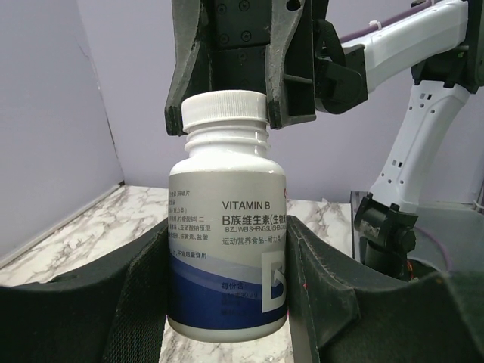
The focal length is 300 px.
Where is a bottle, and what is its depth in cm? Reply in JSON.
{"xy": [228, 189], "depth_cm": 10.6}
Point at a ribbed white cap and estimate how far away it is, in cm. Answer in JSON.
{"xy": [228, 105], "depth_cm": 11.2}
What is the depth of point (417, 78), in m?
0.425
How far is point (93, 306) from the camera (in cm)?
6.2
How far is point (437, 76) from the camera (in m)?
0.406
